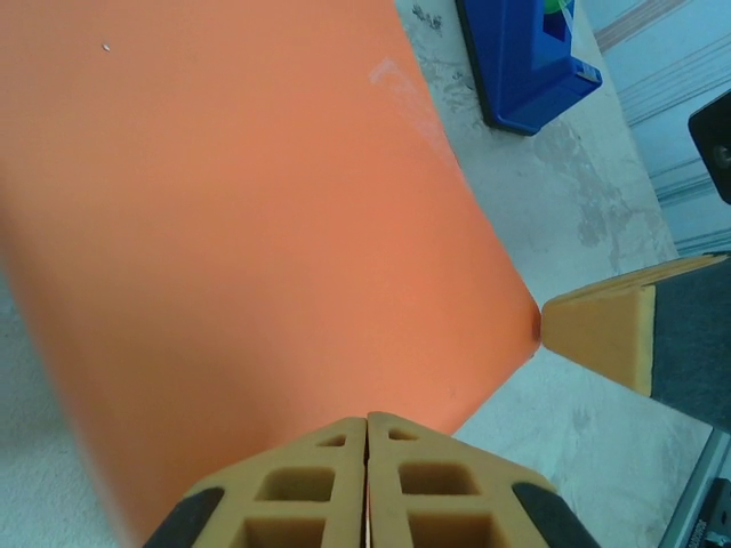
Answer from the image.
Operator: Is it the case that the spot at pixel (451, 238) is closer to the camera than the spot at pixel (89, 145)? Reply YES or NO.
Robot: NO
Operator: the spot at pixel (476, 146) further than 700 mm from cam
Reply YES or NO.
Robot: NO
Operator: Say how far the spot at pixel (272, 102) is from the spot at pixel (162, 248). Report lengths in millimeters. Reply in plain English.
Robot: ~55 mm
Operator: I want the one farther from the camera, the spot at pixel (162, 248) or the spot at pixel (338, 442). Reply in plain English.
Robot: the spot at pixel (162, 248)
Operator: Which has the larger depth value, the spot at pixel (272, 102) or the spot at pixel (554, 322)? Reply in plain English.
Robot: The spot at pixel (554, 322) lies farther out.
